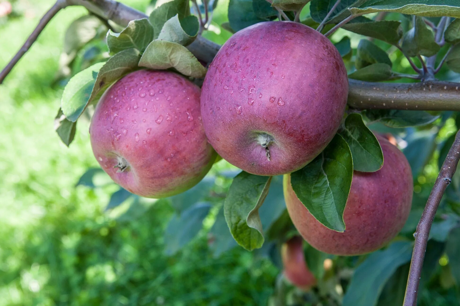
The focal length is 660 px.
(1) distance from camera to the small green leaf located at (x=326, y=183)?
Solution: roughly 14 inches
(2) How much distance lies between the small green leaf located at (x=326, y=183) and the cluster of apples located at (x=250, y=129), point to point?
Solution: roughly 2 inches
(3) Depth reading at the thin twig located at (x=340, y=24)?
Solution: roughly 14 inches
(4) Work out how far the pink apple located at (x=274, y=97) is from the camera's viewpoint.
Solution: roughly 13 inches
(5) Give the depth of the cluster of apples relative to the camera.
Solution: roughly 13 inches
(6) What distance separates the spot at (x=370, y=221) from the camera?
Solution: roughly 15 inches
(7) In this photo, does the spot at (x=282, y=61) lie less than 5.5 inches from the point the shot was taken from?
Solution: nope
